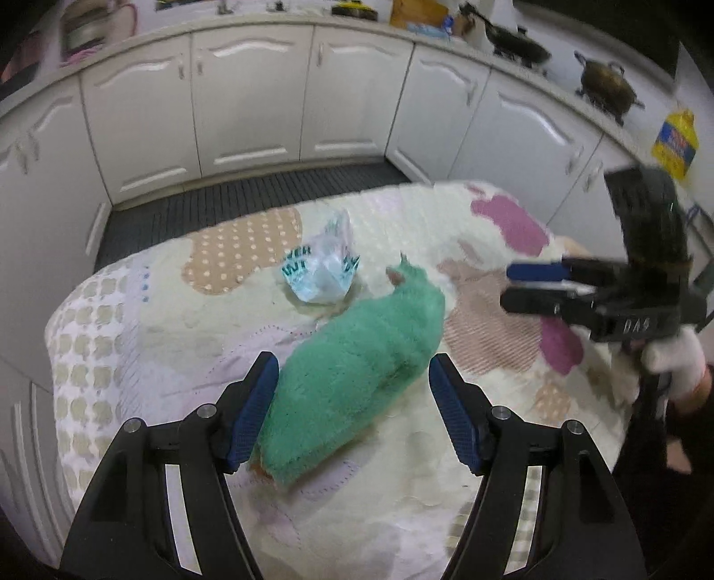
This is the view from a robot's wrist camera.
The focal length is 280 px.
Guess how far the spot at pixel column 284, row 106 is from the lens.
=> 920 mm.
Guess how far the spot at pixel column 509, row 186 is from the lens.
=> 764 mm.
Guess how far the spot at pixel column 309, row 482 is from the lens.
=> 121 mm.
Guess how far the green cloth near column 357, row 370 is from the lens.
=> 116 mm.
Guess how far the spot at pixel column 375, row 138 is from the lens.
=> 1247 mm.
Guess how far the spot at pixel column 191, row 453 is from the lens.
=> 55 mm.
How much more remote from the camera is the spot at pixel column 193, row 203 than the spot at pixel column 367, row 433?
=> 821 mm.
